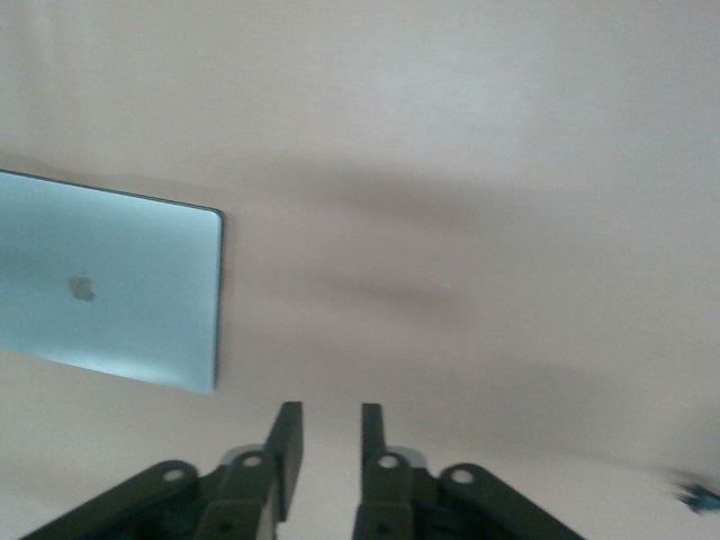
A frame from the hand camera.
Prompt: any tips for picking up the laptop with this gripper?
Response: grip an edge gently, keep it level, don't scratch the lid

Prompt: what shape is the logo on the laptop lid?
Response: an apple with a bite missing

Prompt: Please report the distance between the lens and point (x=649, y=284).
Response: About 15.7 inches from the camera.

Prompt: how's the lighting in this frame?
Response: dim and soft, with faint shadows

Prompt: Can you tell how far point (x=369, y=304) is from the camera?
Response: Around 17.3 inches.

